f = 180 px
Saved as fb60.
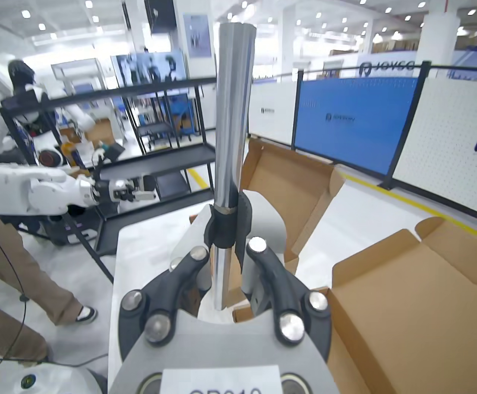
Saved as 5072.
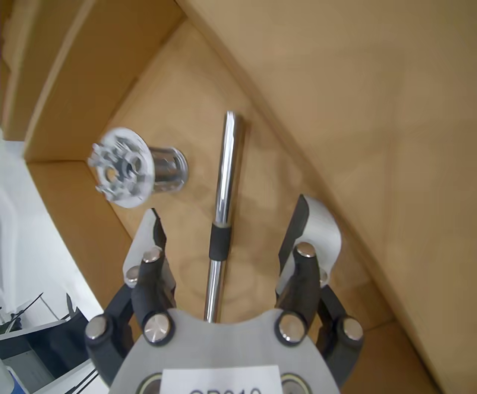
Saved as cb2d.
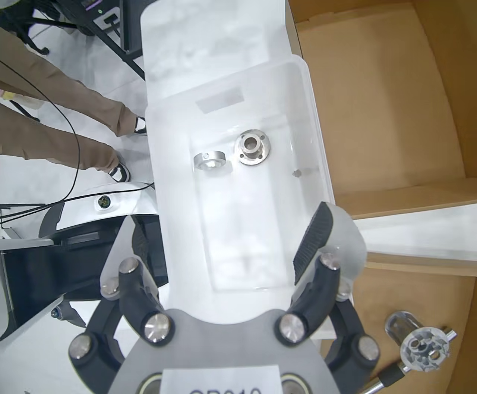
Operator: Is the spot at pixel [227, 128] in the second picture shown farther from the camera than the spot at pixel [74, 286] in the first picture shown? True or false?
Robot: false
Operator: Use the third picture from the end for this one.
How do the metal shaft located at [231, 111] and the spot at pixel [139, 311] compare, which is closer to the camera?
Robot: the spot at pixel [139, 311]
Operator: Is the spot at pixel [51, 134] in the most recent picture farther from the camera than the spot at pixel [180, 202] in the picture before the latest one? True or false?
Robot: true
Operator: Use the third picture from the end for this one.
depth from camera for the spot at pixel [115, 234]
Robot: 912 millimetres
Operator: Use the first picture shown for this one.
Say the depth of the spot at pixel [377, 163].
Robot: 1949 millimetres
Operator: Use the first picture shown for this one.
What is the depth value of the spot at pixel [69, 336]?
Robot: 895 millimetres
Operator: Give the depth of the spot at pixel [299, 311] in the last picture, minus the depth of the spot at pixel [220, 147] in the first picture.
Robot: -36 millimetres
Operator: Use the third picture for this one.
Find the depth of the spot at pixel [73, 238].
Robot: 626 millimetres
